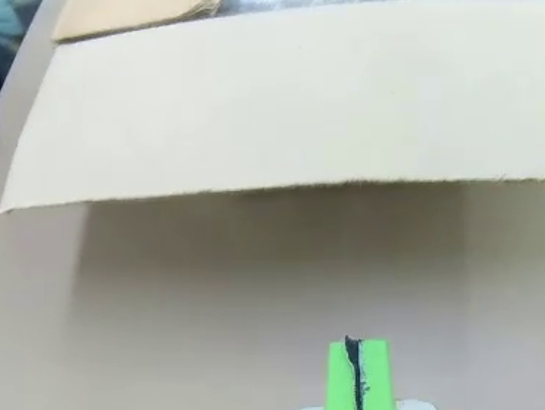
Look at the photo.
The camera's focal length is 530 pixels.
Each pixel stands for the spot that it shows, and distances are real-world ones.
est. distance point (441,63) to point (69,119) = 20.9 cm
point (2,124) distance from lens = 47.1 cm
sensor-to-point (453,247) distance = 31.9 cm
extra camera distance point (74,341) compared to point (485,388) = 7.4 cm
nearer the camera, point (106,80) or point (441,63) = point (441,63)
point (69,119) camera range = 29.5 cm
